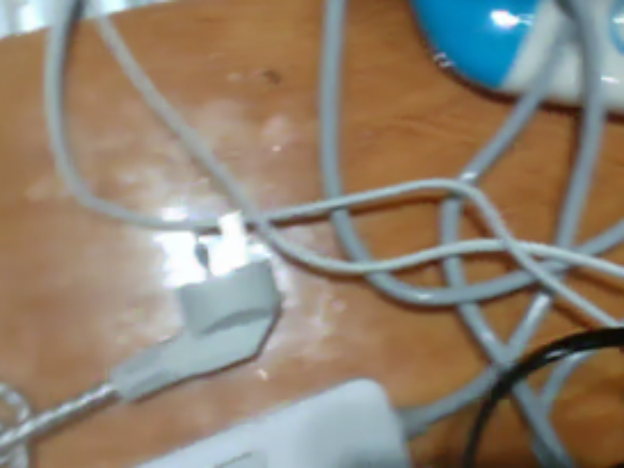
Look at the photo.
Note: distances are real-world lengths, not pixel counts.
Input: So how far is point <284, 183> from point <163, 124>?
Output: Approximately 5.2 cm.
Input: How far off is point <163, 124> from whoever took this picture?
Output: Maybe 39.9 cm.
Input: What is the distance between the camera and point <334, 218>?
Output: Roughly 38.3 cm from the viewpoint.
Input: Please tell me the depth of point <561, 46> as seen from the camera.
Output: Looks like 37.7 cm.
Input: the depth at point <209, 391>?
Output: Close to 38.7 cm.
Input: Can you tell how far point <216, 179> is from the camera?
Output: Close to 39.8 cm.
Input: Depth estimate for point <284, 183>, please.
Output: It's 39.8 cm away.
